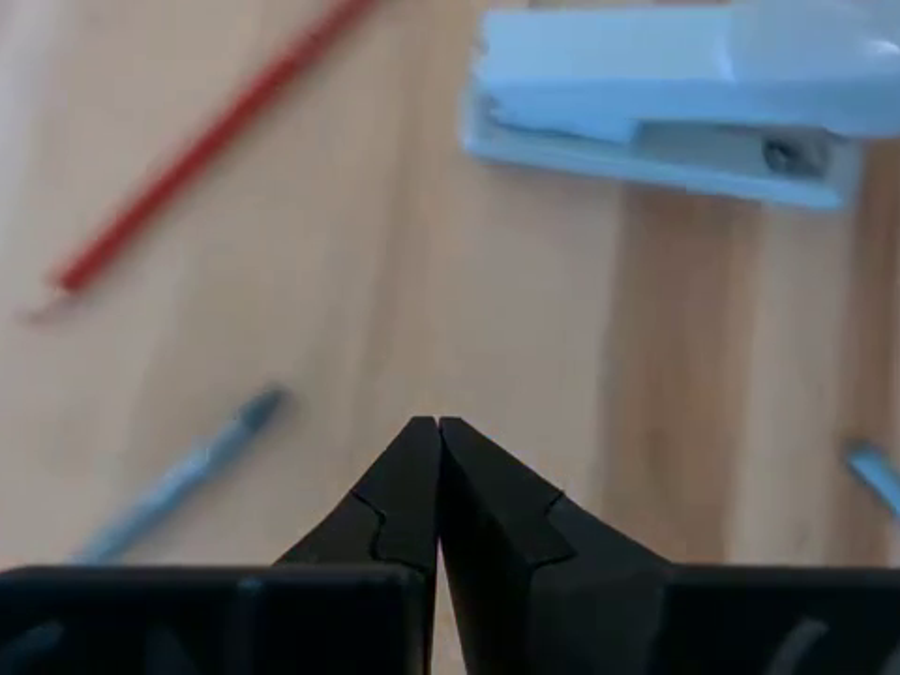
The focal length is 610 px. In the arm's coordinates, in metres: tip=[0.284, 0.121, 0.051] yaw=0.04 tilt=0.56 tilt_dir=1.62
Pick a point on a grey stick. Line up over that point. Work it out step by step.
Grey stick: pixel (180, 479)
Going straight down, the gripper lands at: (428, 457)
Gap right in the picture ≈ -0.071 m
Gap up in the picture ≈ -0.006 m
Picture right, in the arm's axes = (cos(yaw), sin(yaw)) = (cos(0.04), sin(0.04)) = (0.999, 0.040)
Picture up, in the arm's axes = (-sin(yaw), cos(yaw)) = (-0.040, 0.999)
Move = gap right × picture right + gap up × picture up = -0.071 × (0.999, 0.040) + (-0.006) × (-0.040, 0.999) = (-0.071, -0.009) m
New position = tip + move = (0.284, 0.121) + (-0.071, -0.009) = (0.213, 0.112) m
Distance to move = √((-0.071)² + (-0.009)²) = 0.072 m
Already lined up (within 0.02 m)? 0.072 ≥ 0.02, so no
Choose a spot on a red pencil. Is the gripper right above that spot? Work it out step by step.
Red pencil: pixel (199, 150)
Going straight down, the gripper lands at: (428, 457)
Gap right in the picture ≈ -0.072 m
Gap up in the picture ≈ 0.099 m
Picture right, in the arm's axes = (cos(yaw), sin(yaw)) = (cos(0.04), sin(0.04)) = (0.999, 0.040)
Picture up, in the arm's axes = (-sin(yaw), cos(yaw)) = (-0.040, 0.999)
Move = gap right × picture right + gap up × picture up = -0.072 × (0.999, 0.040) + 0.099 × (-0.040, 0.999) = (-0.076, 0.096) m
New position = tip + move = (0.284, 0.121) + (-0.076, 0.096) = (0.208, 0.217) m
Distance to move = √((-0.076)² + 0.096²) = 0.122 m
Lined up (within 0.02 m)? 0.122 ≥ 0.02, so no
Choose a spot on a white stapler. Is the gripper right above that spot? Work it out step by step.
White stapler: pixel (687, 94)
Going straight down, the gripper lands at: (428, 457)
Gap right in the picture ≈ 0.067 m
Gap up in the picture ≈ 0.090 m
Picture right, in the arm's axes = (cos(yaw), sin(yaw)) = (cos(0.04), sin(0.04)) = (0.999, 0.040)
Picture up, in the arm's axes = (-sin(yaw), cos(yaw)) = (-0.040, 0.999)
Move = gap right × picture right + gap up × picture up = 0.067 × (0.999, 0.040) + 0.090 × (-0.040, 0.999) = (0.063, 0.093) m
New position = tip + move = (0.284, 0.121) + (0.063, 0.093) = (0.347, 0.214) m
Distance to move = √(0.063² + 0.093²) = 0.112 m
Lined up (within 0.02 m)? 0.112 ≥ 0.02, so no
